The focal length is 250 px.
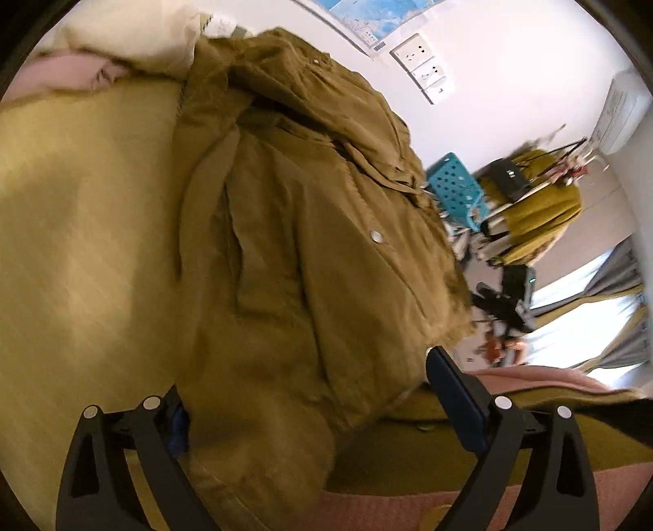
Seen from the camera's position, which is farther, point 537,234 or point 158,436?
point 537,234

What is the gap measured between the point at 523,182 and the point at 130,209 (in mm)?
1314

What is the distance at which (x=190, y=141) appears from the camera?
0.128 meters

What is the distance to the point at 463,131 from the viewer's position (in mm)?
689

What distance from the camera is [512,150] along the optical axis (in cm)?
85.1

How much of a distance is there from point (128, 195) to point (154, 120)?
0.076 metres

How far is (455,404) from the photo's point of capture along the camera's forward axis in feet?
0.250

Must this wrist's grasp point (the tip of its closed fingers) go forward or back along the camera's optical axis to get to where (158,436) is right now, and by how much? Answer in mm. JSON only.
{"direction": "back", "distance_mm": 74}

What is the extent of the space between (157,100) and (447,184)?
0.991 metres

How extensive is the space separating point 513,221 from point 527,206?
0.111 meters

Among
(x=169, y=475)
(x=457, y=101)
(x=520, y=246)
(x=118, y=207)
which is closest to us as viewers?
(x=169, y=475)

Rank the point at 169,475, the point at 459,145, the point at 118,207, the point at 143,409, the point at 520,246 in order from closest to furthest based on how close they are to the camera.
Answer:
1. the point at 169,475
2. the point at 143,409
3. the point at 118,207
4. the point at 459,145
5. the point at 520,246

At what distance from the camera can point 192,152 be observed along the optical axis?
5.03 inches

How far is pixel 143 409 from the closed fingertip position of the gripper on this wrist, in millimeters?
93

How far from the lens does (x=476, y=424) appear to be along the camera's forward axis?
6.2 cm

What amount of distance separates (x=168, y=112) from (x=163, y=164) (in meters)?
0.060

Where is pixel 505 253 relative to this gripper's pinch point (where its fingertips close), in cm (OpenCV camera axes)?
(87.7, -18.8, 85.3)

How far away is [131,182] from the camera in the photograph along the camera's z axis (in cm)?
9.8

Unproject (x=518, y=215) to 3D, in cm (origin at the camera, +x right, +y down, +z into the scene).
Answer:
(90.6, -32.9, 88.5)

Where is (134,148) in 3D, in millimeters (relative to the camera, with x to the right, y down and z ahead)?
(-115, -83, 103)

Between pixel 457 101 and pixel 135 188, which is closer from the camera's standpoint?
pixel 135 188

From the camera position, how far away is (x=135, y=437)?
53 mm

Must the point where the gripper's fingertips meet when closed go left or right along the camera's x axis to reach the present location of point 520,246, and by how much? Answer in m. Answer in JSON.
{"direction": "right", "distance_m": 0.933}

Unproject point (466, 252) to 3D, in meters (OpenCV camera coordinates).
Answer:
(0.750, -0.177, 1.178)

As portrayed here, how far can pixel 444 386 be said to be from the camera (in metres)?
0.086

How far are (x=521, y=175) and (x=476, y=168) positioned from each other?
0.234 m

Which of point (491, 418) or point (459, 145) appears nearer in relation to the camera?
point (491, 418)
